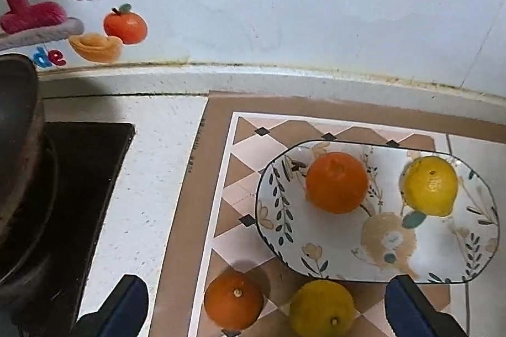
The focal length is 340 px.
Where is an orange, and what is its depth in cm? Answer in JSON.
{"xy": [337, 181], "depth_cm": 32.4}
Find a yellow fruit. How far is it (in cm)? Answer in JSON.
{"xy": [429, 186], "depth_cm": 31.8}
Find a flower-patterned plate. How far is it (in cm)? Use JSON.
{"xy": [380, 241], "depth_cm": 34.3}
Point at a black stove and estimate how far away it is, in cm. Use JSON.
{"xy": [30, 291], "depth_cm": 32.1}
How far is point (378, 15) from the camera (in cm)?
32.9
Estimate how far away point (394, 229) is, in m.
0.35
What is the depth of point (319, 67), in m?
0.41
